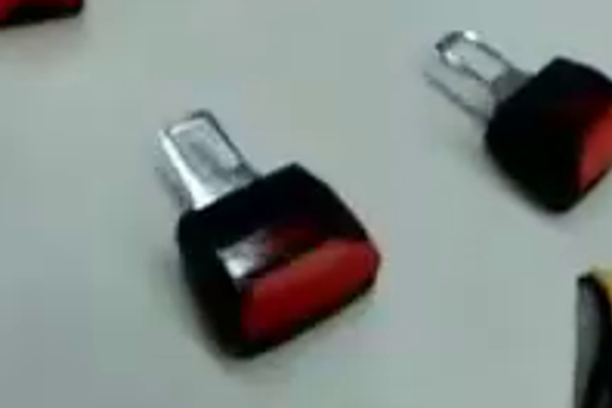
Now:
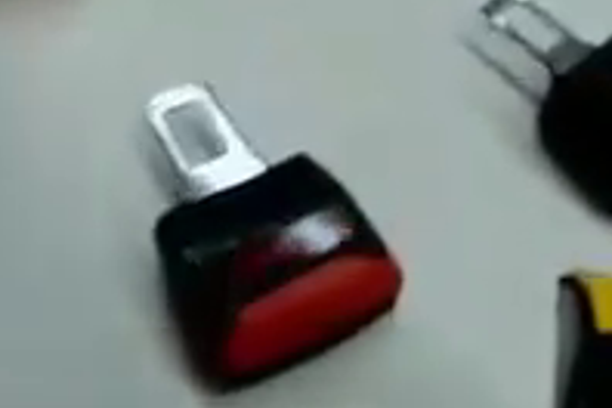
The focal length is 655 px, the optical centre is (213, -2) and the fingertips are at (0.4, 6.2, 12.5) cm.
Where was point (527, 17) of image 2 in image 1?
[475, 52]
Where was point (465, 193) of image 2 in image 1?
[426, 195]
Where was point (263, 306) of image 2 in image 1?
[270, 286]
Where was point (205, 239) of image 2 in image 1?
[218, 235]
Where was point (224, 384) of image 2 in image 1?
[240, 351]
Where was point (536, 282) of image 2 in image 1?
[494, 267]
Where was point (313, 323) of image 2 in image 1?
[312, 298]
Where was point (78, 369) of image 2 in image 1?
[112, 349]
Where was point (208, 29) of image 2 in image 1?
[202, 65]
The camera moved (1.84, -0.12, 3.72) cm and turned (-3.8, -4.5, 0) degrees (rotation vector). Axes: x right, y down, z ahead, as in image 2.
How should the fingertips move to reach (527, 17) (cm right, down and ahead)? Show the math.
Same point in image 1: (475, 52)
Lens distortion: too large to triangulate
Depth by eye ≈ 21.5 cm
Right of the camera ≈ 11.2 cm
Down from the camera ≈ 0.7 cm
From the fingertips = (right, down, depth) − fingertips = (11.2, 0.7, 21.5) − (0.4, 6.2, 12.5) = (10.8, -5.5, 9.0) cm
Would the fingertips close on that exact spot? no
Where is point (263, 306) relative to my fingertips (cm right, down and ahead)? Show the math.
Same point in image 1: (270, 286)
Lens distortion: large, but it has little effect on this depth
Without the rotation = (270, 286) rotated by (3.8, 4.5, 0) degrees = (320, 238)
Shift in y = 238 − 306 = -68 px
Pixels from centre = 238 − (-2) = 240 px
Depth = (focal length × move down − pixels from centre × move ahead) / shift = (655 × (-0.12) − 240 × 3.72) / (-68) = (-78.6 − 892.8) / (-68) = -971.4 / (-68) = 14.3 cm
Right of the camera ≈ 1.2 cm
Down from the camera ≈ 7.3 cm
From the fingertips = (right, down, depth) − fingertips = (1.2, 7.3, 14.3) − (0.4, 6.2, 12.5) = (0.8, 1.1, 1.8) cm
Would the fingertips close on that exact spot? no
